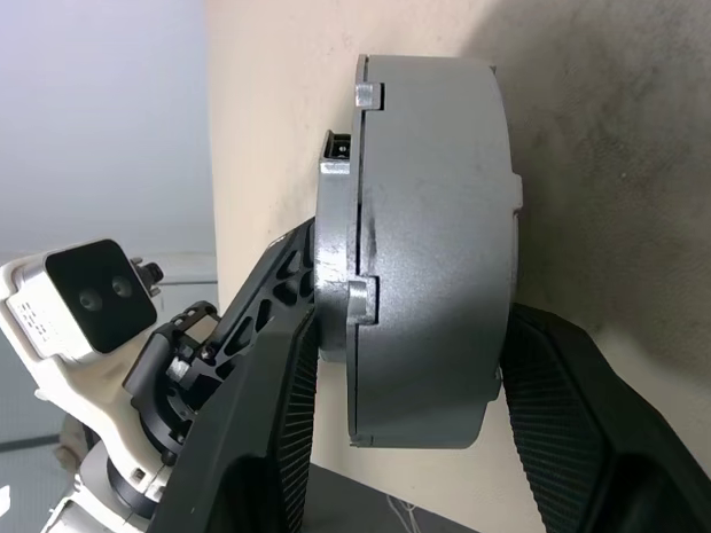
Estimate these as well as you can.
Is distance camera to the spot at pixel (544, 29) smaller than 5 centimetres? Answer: No.
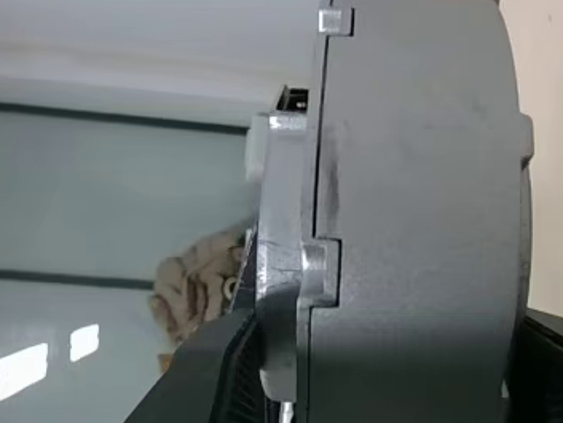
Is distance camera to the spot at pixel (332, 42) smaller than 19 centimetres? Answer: Yes.
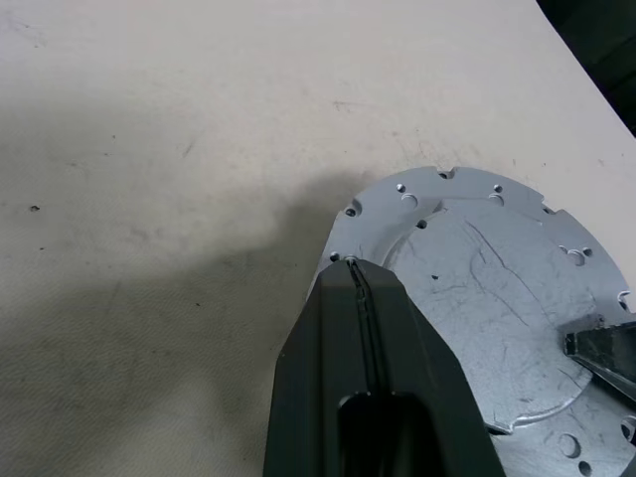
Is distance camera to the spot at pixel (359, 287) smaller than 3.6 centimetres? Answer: No.
